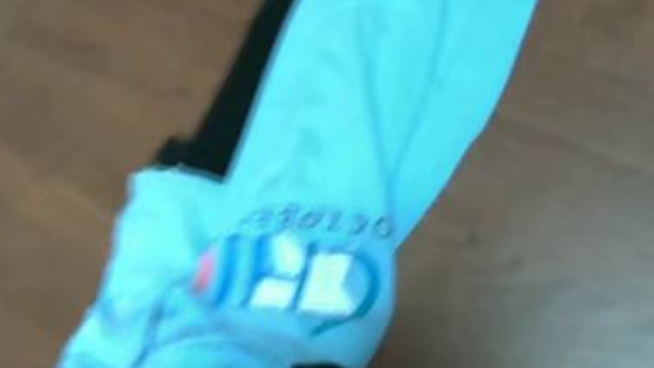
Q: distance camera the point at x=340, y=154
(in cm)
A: About 41.3 cm
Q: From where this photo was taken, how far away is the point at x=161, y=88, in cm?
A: About 49.1 cm
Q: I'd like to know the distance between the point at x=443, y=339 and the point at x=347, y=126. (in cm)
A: About 16.5 cm
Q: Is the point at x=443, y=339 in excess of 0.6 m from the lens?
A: No
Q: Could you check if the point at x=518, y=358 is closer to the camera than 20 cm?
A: No
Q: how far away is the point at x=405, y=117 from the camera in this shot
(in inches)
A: About 16.6 in
